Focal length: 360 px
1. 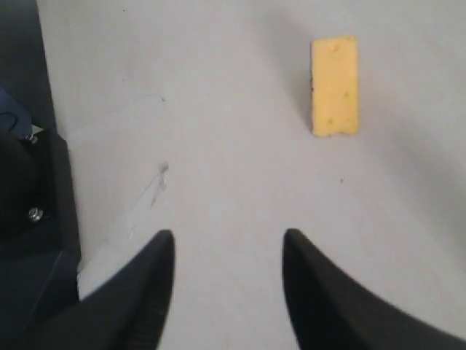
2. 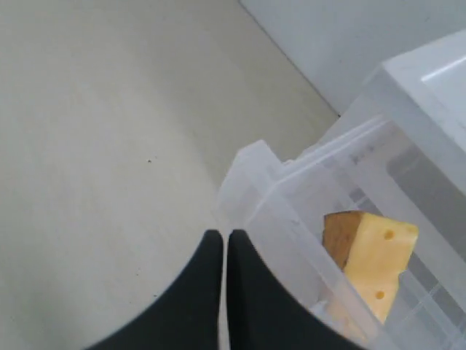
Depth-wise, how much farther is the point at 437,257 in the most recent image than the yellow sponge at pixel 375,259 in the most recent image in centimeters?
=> 3.3 centimetres
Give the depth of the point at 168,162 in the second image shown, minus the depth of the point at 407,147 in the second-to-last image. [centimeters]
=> 13.8 centimetres
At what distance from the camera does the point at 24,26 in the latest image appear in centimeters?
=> 45.3 centimetres
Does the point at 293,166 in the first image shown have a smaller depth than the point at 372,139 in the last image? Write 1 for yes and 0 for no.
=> 0
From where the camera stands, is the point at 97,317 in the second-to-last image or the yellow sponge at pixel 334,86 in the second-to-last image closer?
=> the point at 97,317 in the second-to-last image
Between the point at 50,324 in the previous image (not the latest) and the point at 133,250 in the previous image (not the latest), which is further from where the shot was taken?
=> the point at 133,250 in the previous image (not the latest)
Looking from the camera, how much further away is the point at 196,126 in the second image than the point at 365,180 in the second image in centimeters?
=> 18.2 centimetres
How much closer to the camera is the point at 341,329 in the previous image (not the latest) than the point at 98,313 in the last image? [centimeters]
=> 21.3 centimetres
